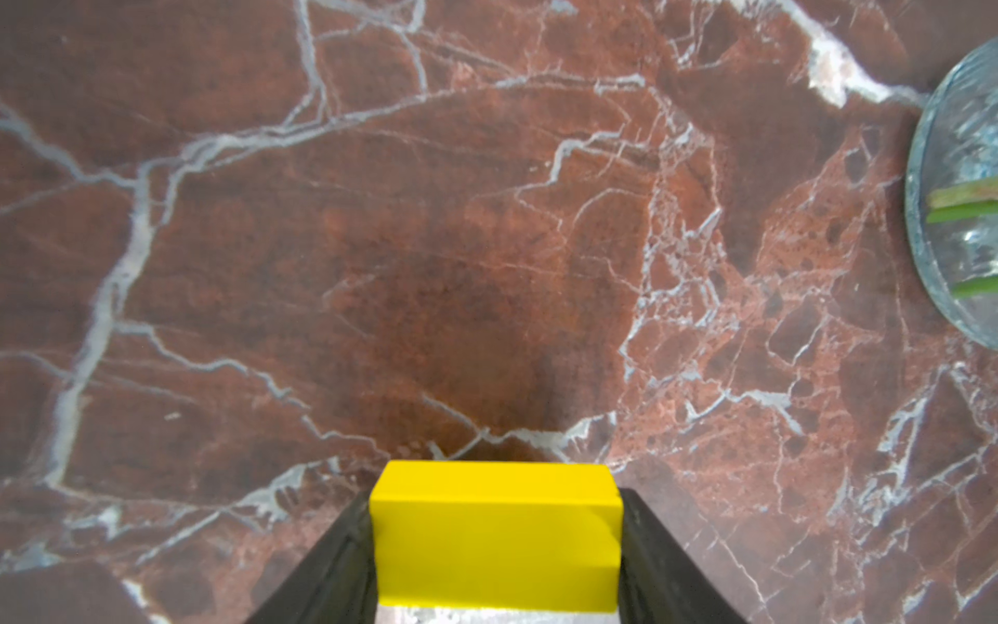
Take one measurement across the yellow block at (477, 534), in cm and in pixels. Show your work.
True span ≈ 5.5 cm
Edges: (373, 531), (620, 539)
Span in the image = √((620 − 373)² + (539 − 531)²) = 247 px
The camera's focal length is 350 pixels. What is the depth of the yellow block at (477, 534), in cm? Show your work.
Depth = focal length × true span / span in the image = 350 × 5.5 / 247 = 7.8 cm
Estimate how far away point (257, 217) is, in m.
0.099
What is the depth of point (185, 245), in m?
0.096
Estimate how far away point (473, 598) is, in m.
0.080
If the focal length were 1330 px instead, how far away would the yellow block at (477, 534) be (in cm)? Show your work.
Depth = focal length × true span / span in the image = 1330 × 5.5 / 247 = 29.6 cm
